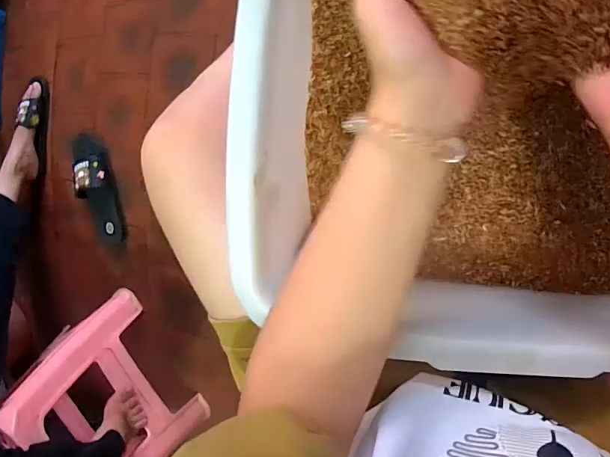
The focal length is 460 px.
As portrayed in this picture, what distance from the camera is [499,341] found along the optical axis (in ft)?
0.952

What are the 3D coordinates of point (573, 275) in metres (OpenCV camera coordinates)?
(0.216, 0.039, 0.328)

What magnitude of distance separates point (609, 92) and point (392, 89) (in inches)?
4.79

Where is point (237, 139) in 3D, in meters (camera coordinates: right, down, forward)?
(-0.046, -0.058, 0.301)

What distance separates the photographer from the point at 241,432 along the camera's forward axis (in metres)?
0.237

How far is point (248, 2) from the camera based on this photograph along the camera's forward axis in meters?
0.277

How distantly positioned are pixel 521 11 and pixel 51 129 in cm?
102.7

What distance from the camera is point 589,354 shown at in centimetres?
26.1

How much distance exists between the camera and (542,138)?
326mm

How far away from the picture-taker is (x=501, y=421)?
0.917 feet

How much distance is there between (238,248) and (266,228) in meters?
0.027

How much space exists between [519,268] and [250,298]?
0.213m

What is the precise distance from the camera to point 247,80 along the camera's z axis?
28.8 cm

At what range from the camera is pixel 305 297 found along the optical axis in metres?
0.257

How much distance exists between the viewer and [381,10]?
22.5 centimetres

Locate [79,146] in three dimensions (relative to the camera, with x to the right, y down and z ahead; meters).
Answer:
(-0.509, -0.171, 0.925)
